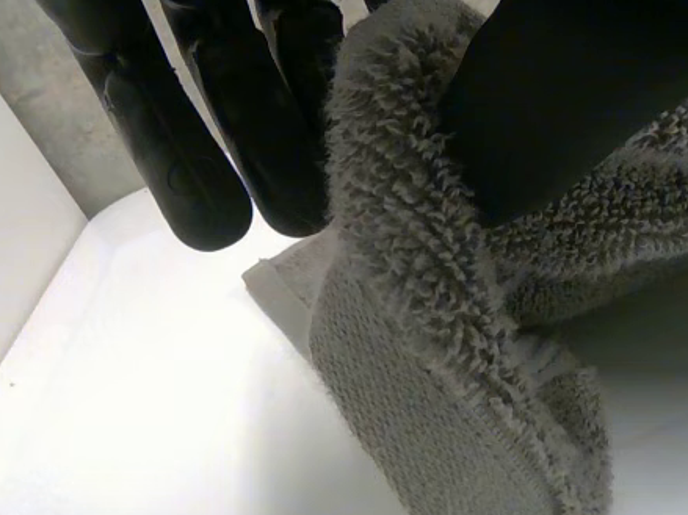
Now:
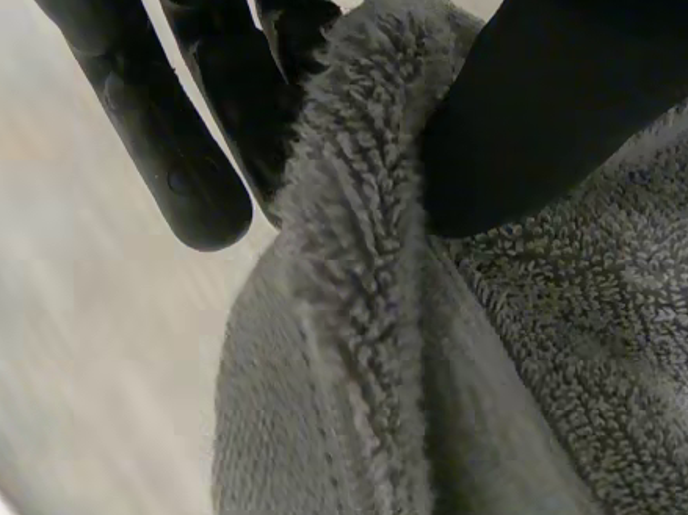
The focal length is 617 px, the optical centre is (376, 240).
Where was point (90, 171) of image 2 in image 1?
out of view
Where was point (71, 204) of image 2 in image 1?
out of view
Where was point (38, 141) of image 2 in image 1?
out of view
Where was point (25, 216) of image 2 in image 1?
out of view
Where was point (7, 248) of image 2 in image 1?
out of view
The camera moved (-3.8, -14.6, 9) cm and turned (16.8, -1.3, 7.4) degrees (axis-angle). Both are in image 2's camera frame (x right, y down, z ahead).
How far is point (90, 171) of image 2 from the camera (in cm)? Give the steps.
Match in image 1: out of view, so can't triangulate
Depth by eye ≈ 52.6 cm
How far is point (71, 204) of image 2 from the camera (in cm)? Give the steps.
Match in image 1: out of view, so can't triangulate
Depth by eye ≈ 52.8 cm
